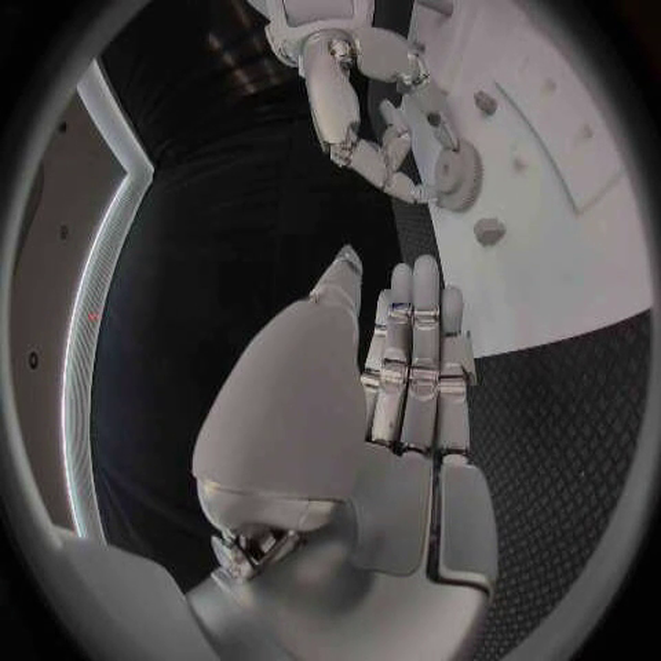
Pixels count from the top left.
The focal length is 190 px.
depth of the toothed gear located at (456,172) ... 0.131 m
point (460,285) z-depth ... 0.173 m
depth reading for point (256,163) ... 0.821 m
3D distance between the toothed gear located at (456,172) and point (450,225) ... 0.055 m
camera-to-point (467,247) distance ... 0.152 m
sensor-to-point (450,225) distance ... 0.177 m
